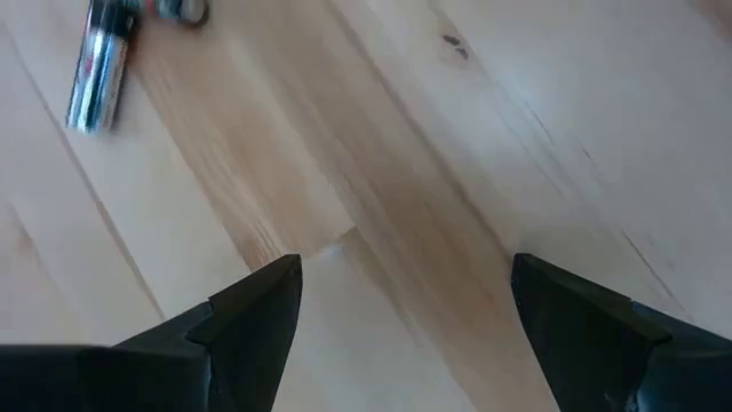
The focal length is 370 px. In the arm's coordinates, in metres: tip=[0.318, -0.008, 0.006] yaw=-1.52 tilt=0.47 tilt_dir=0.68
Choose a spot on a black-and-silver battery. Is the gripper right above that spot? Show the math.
Black-and-silver battery: at (110, 17)
Going straight down, the gripper lands at: (413, 268)
Gap right in the picture ≈ -0.110 m
Gap up in the picture ≈ 0.091 m
Picture right, in the arm's axes = (cos(yaw), sin(yaw)) = (cos(-1.52), sin(-1.52)) = (0.051, -0.999)
Picture up, in the arm's axes = (-sin(yaw), cos(yaw)) = (0.999, 0.051)
Move = gap right × picture right + gap up × picture up = -0.110 × (0.051, -0.999) + 0.091 × (0.999, 0.051) = (0.085, 0.115) m
Target = tip + move = (0.318, -0.008) + (0.085, 0.115) = (0.403, 0.107) m
Length of the move = √(0.085² + 0.115²) = 0.143 m
Lined up (within 0.02 m)? 0.143 ≥ 0.02, so no
